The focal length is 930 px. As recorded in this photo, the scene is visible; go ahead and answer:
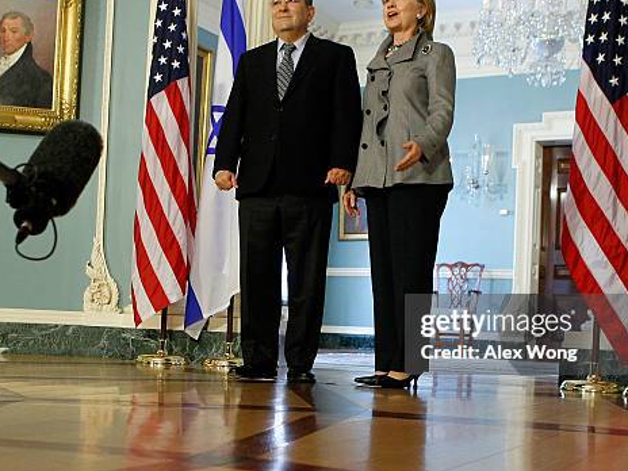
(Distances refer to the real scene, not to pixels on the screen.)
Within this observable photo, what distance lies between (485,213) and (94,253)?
641cm

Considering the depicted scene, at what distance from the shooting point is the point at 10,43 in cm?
574

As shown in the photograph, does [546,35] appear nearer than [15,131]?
No

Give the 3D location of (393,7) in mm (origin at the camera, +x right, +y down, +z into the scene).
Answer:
(316, -910, 3704)

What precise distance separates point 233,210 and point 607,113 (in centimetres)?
197

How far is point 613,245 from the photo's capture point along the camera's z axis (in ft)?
13.3

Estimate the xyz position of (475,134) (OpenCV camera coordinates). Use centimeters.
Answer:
(196, -122, 1120)

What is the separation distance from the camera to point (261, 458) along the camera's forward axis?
171cm

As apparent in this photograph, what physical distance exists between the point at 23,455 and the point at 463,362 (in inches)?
288

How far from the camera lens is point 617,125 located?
13.7 feet

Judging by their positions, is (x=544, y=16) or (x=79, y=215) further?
(x=544, y=16)

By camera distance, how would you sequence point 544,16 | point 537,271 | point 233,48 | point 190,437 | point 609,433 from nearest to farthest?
point 190,437 → point 609,433 → point 233,48 → point 544,16 → point 537,271

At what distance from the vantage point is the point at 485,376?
5259mm

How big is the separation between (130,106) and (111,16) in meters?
0.59

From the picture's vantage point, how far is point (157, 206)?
5071 mm

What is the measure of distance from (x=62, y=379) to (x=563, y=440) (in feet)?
6.72

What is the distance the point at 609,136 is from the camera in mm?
4177

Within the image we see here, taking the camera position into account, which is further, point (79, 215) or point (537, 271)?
point (537, 271)

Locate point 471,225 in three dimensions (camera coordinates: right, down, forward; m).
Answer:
(1.89, -0.12, 11.13)

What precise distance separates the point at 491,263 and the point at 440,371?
18.0 ft

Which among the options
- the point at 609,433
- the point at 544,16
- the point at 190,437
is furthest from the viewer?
the point at 544,16

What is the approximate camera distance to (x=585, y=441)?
218 cm

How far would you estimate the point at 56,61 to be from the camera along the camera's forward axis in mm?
5746
